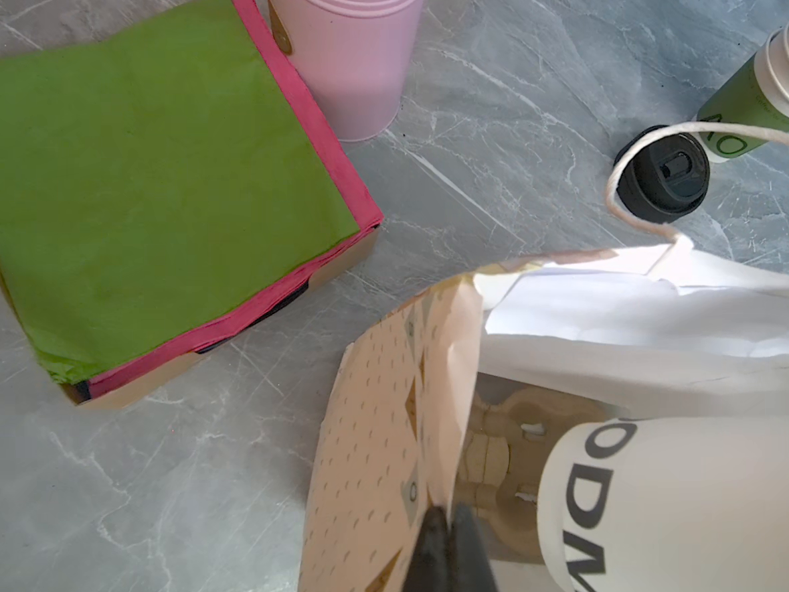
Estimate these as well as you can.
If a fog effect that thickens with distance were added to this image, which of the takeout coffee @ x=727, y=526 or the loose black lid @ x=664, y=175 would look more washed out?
The loose black lid.
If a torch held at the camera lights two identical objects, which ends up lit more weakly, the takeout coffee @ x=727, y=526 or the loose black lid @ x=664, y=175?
The loose black lid.
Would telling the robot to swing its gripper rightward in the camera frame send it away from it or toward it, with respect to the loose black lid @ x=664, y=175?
Toward it.
